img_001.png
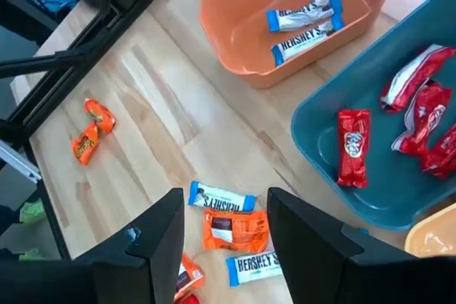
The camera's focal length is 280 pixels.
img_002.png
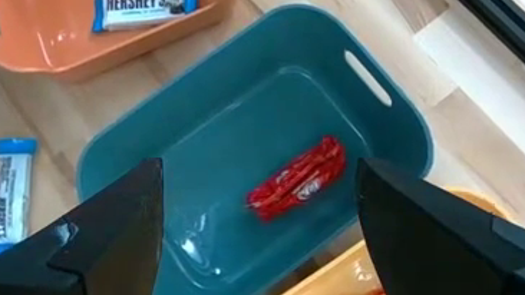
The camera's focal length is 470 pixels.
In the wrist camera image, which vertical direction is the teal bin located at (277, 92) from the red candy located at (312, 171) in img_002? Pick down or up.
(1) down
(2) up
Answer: 2
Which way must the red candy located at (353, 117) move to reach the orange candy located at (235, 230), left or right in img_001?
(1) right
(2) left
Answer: 2
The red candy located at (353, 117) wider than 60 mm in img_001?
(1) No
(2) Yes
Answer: 1
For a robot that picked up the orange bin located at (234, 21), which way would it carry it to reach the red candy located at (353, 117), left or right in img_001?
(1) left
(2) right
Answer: 2
